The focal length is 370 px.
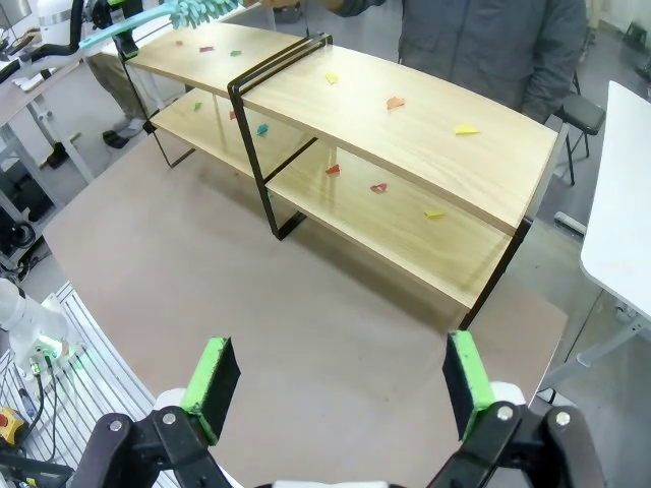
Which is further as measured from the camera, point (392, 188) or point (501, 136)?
point (392, 188)

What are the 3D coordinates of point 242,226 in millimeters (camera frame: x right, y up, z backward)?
(-182, 54, -784)

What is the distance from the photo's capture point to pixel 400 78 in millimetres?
475

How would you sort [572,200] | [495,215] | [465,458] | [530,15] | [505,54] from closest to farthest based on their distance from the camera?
[465,458] → [495,215] → [530,15] → [505,54] → [572,200]

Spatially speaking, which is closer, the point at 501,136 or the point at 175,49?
the point at 501,136

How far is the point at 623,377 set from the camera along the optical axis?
120.7 centimetres

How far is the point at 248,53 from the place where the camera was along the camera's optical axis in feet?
1.814

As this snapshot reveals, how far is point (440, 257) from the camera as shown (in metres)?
0.520

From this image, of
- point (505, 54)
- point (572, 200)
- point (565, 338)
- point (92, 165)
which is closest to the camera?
point (505, 54)

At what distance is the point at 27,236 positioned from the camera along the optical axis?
5.793 feet

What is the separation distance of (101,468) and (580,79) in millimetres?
3528

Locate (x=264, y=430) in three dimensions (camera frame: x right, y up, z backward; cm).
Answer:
(-10.0, -29.4, -54.7)

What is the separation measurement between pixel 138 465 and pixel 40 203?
2.770 metres

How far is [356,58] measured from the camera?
0.516 meters

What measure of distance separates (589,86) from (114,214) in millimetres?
3364

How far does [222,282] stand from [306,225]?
0.212 metres

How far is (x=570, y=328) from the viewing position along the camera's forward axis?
55.80 inches

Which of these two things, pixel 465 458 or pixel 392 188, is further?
pixel 392 188

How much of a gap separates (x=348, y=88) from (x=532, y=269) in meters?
1.532

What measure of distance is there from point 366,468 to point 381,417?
0.288 ft

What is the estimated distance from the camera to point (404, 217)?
568 millimetres

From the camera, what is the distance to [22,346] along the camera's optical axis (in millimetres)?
679

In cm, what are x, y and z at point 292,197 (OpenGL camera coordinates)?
(-5.6, 8.9, -60.6)
